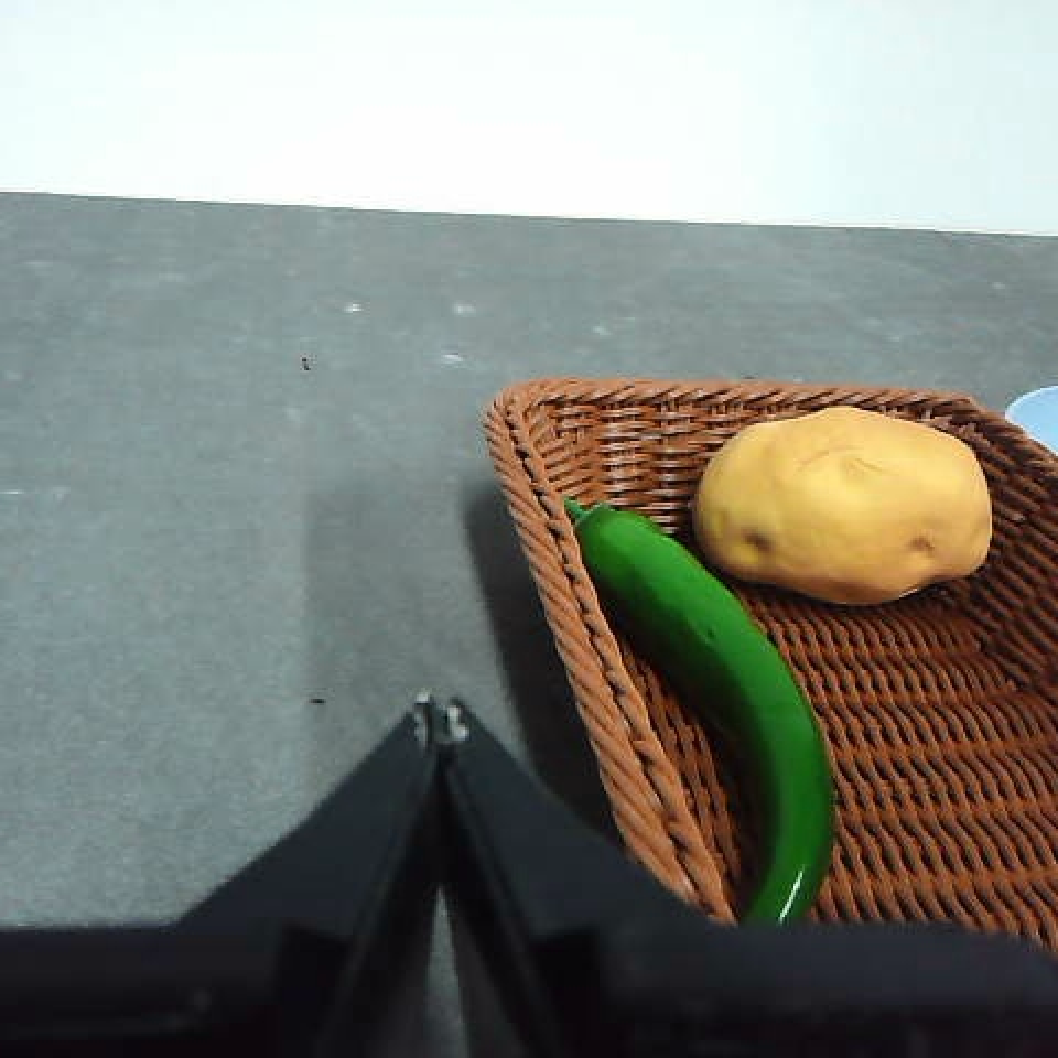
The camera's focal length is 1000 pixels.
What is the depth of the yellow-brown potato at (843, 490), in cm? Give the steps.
Actual span ≈ 6.5 cm
Edge pixels: (843, 408), (843, 602)
Apparent span = 602 - 408 = 194 px
Distance = focal length * actual span / apparent span = 1000 * 6.5 / 194 = 33.5 cm
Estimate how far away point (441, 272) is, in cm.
63.9
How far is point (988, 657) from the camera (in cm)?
33.0
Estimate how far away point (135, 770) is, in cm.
27.5
